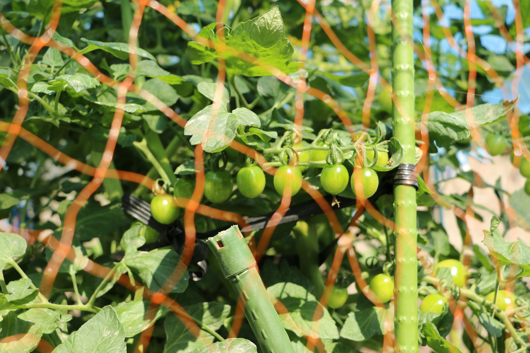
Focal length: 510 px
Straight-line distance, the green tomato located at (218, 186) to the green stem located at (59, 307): 15.1 centimetres.
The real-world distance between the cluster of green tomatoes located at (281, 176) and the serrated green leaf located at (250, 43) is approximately 9.9 centimetres.
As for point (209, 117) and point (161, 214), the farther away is point (161, 214).
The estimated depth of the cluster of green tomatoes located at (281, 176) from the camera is 37.5 centimetres.
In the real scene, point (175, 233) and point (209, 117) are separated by 12.6 centimetres, point to point.
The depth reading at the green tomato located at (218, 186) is 39.6 centimetres.
